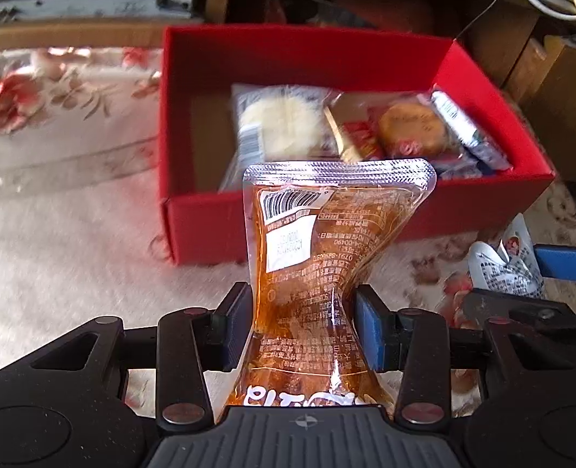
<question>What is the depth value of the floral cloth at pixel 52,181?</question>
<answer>27.0 cm.</answer>
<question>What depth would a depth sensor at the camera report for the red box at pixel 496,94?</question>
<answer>30.9 cm.</answer>
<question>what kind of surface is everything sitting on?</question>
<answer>It's a pale cloth with a floral or leafy print.</answer>
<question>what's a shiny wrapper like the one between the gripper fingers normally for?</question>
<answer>It's normally used to package a snack and keep it fresh.</answer>
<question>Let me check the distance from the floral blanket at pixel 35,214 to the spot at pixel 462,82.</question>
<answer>39.1 cm.</answer>
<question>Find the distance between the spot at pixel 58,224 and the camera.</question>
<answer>25.2 cm.</answer>
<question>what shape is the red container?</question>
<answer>rectangular, open-topped</answer>
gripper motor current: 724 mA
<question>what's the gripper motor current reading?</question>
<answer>The gripper motor current reads 724 mA.</answer>
